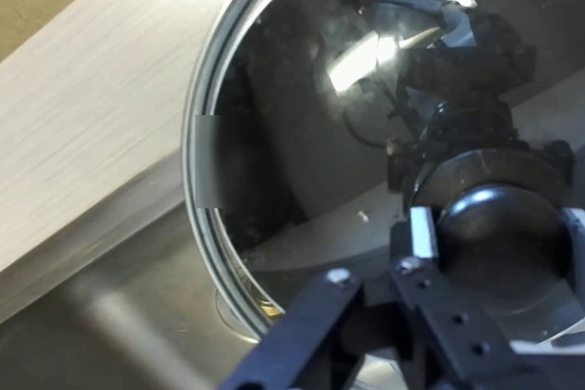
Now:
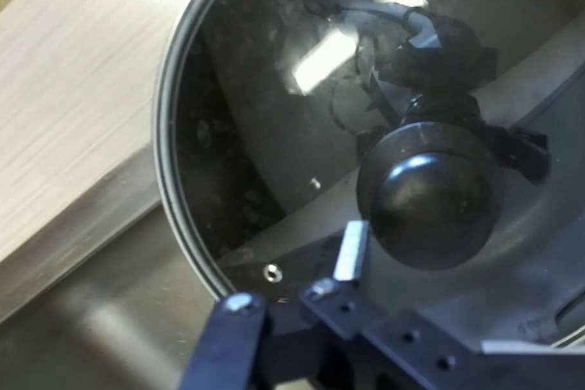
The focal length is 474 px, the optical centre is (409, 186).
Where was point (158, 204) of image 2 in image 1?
[181, 204]
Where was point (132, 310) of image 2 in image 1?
[135, 298]
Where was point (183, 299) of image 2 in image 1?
[186, 290]
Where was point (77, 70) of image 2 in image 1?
[116, 79]
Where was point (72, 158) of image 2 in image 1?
[106, 159]
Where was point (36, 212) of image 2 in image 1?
[67, 206]
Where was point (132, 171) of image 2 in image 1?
[161, 174]
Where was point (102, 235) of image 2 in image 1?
[128, 230]
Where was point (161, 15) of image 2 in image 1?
[198, 33]
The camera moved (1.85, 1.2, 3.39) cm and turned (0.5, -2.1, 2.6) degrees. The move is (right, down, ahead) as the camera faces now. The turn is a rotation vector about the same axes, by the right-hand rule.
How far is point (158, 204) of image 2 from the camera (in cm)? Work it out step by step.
Same point in image 1: (181, 204)
Lens distortion: small
Without the rotation = (181, 204) rotated by (-0.5, 2.1, -2.6) degrees = (203, 218)
Disparity in x = 203 − 158 = 45 px
Pixels from centre = 203 − 409 = -206 px
Depth = (focal length × move right − pixels from centre × move ahead) / disparity = (474 × 1.85 − (-206) × 3.39) / 45 = (876.9 − (-698.34)) / 45 = 1575.24 / 45 = 35.0 cm
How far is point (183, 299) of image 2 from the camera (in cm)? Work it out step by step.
Same point in image 1: (186, 290)
Lens distortion: small
Without the rotation = (186, 290) rotated by (-0.5, 2.1, -2.6) degrees = (211, 302)
Disparity in x = 211 − 183 = 28 px
Pixels from centre = 211 − 409 = -198 px
Depth = (focal length × move right − pixels from centre × move ahead) / disparity = (474 × 1.85 − (-198) × 3.39) / 28 = (876.9 − (-671.22)) / 28 = 1548.12 / 28 = 55.3 cm
